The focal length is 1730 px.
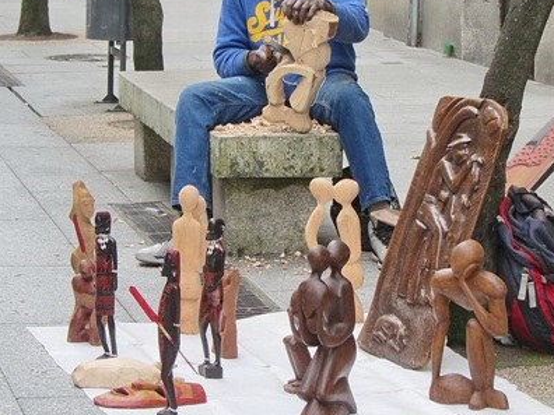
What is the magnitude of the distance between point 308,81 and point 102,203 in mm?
1971

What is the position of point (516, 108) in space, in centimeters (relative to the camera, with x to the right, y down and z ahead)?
(90, -37, 645)

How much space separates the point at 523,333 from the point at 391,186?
5.69 ft

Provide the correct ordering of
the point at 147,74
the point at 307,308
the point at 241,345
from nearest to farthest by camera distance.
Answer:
the point at 307,308 < the point at 241,345 < the point at 147,74

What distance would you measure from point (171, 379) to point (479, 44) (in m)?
9.67

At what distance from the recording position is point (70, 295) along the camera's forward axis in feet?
23.1

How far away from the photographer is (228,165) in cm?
764

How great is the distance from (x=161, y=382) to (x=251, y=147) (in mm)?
2235

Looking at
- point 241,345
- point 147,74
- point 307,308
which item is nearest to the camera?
point 307,308

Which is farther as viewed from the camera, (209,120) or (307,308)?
(209,120)

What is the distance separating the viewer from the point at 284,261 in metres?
7.75

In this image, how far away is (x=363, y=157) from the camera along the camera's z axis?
25.0 ft

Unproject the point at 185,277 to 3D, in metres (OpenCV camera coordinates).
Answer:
(-0.34, 0.26, 6.39)

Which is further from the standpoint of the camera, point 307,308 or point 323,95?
point 323,95

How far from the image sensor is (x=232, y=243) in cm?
778

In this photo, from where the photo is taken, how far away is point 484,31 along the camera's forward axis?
14.5 m

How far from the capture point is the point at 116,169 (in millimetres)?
9982

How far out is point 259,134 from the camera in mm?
7652

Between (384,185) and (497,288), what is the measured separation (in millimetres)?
2307

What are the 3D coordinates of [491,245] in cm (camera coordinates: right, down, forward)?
(76, 13, 614)

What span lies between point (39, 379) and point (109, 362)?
27 centimetres

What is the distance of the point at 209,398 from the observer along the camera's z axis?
18.5ft

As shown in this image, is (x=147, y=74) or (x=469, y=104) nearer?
(x=469, y=104)
